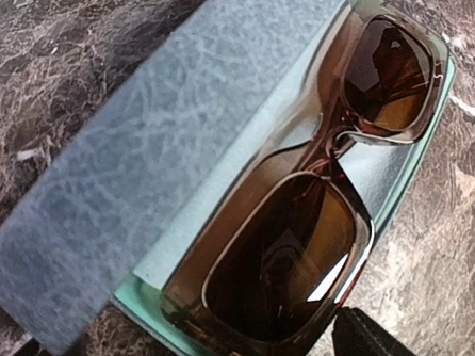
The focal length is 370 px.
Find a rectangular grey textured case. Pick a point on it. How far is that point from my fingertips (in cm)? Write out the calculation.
Where the fingertips would meet: at (210, 333), depth ≈ 9.2 cm
Rectangular grey textured case: at (119, 183), depth ≈ 4.4 cm
Ahead = object depth - fingertip depth = 4.4 - 9.2 = -4.8 cm
Right of the fingertips ≈ -1.2 cm
Down from the fingertips ≈ -4.9 cm
Total distance = sqrt(ahead^2 + right^2 + down^2) = sqrt((-4.8)^2 + (-1.2)^2 + (-4.9)^2) = 7.0 cm
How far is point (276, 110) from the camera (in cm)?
10.5
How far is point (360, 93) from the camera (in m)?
0.109
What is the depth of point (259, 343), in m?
0.090
